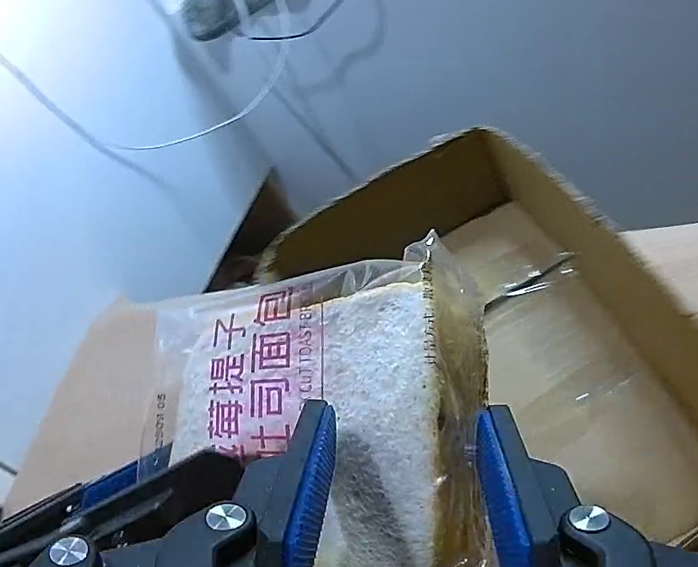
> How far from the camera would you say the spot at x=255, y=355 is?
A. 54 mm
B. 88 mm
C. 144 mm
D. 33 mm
C. 144 mm
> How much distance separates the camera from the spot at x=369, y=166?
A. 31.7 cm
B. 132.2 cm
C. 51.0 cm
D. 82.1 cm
D. 82.1 cm
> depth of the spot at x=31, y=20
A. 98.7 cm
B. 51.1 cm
B. 51.1 cm
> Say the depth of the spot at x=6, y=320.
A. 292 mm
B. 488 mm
B. 488 mm
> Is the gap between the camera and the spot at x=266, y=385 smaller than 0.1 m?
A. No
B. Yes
A. No
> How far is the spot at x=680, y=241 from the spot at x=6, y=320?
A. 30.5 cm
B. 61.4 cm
B. 61.4 cm
